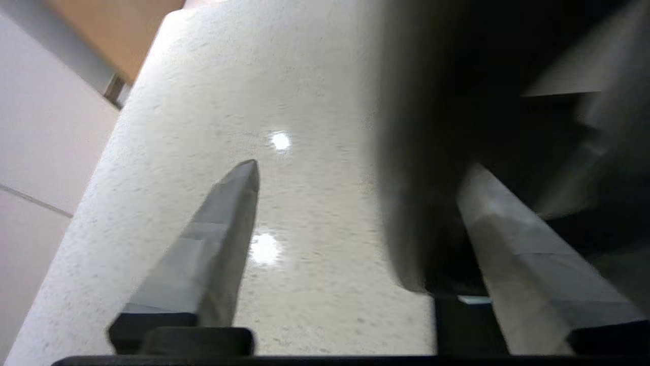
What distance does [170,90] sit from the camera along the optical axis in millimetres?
390

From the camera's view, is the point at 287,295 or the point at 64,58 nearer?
the point at 287,295

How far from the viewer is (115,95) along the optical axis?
183.2cm

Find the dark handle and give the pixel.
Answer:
[422,152]

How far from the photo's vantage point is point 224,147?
1.069 ft

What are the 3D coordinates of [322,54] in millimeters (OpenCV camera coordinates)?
(-4, -144, 356)

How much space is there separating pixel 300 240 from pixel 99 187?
0.766 feet

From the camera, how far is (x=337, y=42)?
0.359m

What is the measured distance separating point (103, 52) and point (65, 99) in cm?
41.6

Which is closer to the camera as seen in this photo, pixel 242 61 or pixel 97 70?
pixel 242 61

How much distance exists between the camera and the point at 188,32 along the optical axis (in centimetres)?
44.2

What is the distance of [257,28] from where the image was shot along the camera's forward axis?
0.409m

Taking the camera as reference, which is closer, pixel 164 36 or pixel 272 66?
pixel 272 66

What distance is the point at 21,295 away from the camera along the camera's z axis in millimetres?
1157

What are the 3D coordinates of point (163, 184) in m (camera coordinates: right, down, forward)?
(-0.158, -0.003, 0.322)

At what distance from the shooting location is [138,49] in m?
1.847

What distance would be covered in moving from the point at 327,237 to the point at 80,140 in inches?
61.80

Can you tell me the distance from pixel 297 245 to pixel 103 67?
200.6 cm
